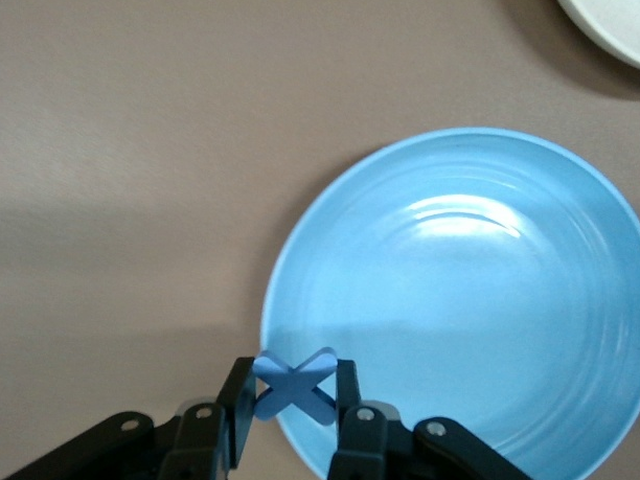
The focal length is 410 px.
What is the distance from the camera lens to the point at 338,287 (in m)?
0.203

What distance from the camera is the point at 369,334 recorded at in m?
0.210

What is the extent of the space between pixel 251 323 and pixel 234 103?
112mm

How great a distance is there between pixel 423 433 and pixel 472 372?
125mm

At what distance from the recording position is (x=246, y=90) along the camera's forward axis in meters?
0.199

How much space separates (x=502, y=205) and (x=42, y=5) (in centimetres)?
24.3

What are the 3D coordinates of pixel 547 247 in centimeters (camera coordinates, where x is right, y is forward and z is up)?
(11.9, 21.1, -0.4)

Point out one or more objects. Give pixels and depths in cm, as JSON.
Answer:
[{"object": "small blue X-shaped letter", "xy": [293, 385], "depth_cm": 14.8}]

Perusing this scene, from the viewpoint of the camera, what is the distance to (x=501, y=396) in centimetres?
22.0

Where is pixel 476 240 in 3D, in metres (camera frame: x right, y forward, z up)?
(0.081, 0.210, 0.000)

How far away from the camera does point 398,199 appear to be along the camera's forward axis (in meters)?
0.201

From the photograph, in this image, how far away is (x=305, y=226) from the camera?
0.597 feet

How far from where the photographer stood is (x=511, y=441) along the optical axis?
22.1 centimetres

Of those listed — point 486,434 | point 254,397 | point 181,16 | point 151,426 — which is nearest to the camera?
point 151,426

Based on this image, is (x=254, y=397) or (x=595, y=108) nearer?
(x=254, y=397)

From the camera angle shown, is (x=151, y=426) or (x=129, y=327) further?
(x=129, y=327)

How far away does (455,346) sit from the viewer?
8.49 inches

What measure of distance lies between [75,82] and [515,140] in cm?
21.0
